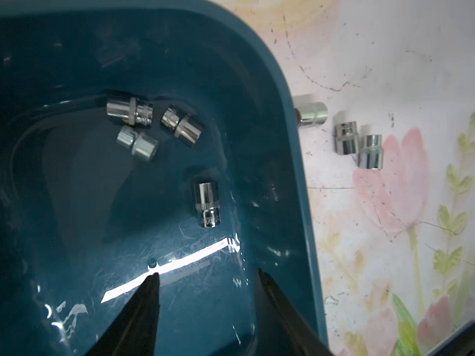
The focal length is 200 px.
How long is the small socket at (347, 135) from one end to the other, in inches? 1.0
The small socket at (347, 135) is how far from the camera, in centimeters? 16.9
